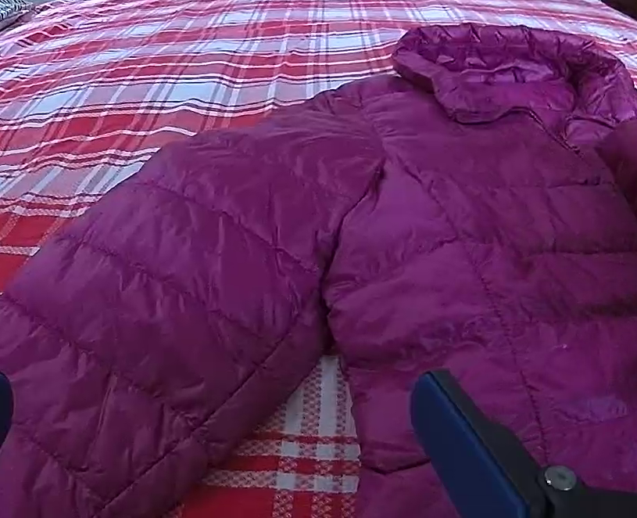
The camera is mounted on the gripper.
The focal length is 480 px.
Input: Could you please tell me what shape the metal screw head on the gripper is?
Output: The screw head is round.
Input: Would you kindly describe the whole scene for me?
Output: A puffy quilted jacket is spread out on a red and white plaid cloth, with one sleeve extending towards the lower left. Parts of the gripper, dark with blue, are visible near the bottom and left edges of the photo.
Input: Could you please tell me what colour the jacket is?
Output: The jacket is a purple-magenta colour.
Input: Give me the range from the camera to the red-and-white plaid sheet @ (x=65, y=131). Reply in plain English.
Output: It's 39.5 cm away.
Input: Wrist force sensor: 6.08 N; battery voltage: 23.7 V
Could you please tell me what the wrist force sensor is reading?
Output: The wrist force sensor is reading 6.08 N.
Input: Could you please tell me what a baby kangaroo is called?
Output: A joey.
